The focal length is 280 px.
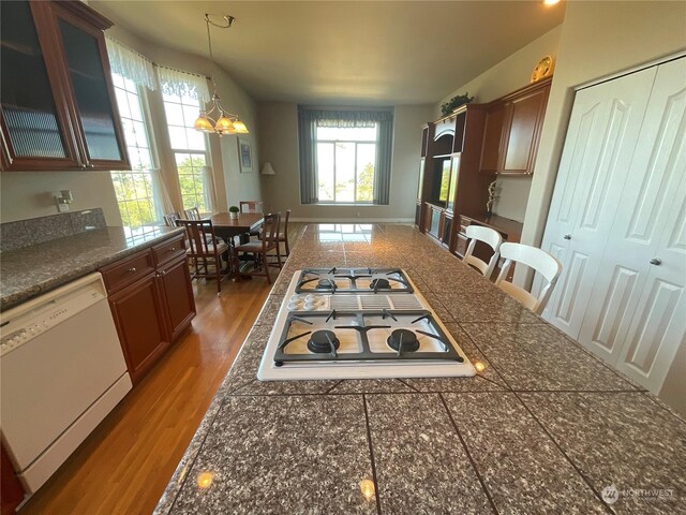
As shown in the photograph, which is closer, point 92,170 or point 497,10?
point 92,170

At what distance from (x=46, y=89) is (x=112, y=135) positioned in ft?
1.47

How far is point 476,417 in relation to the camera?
57cm

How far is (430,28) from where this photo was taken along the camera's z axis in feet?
9.60

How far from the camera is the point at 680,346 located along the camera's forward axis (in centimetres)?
148

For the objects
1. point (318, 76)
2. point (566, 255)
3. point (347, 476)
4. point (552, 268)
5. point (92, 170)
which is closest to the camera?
point (347, 476)

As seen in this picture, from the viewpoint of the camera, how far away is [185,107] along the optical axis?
3.87 m

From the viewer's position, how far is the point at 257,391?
0.63 meters

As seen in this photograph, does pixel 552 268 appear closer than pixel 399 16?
Yes

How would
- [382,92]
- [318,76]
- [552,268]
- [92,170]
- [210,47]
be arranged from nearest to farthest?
[552,268] < [92,170] < [210,47] < [318,76] < [382,92]

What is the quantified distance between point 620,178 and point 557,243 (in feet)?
1.97

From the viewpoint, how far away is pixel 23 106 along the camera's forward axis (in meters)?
1.43

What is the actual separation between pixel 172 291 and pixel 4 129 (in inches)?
48.2

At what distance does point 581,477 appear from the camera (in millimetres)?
461

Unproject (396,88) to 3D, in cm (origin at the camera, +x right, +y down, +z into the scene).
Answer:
(97, -307, 509)

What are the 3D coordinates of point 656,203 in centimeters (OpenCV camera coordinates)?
(175, -30, 156)

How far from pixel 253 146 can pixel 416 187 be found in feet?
12.8

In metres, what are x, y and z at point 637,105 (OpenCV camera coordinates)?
(1.72, -0.89, 1.64)

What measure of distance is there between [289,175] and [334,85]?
2.39 m

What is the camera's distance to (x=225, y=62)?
398 centimetres

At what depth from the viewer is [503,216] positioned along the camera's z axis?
3.67 meters

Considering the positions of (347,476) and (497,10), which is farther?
(497,10)

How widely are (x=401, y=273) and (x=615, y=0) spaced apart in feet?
7.09
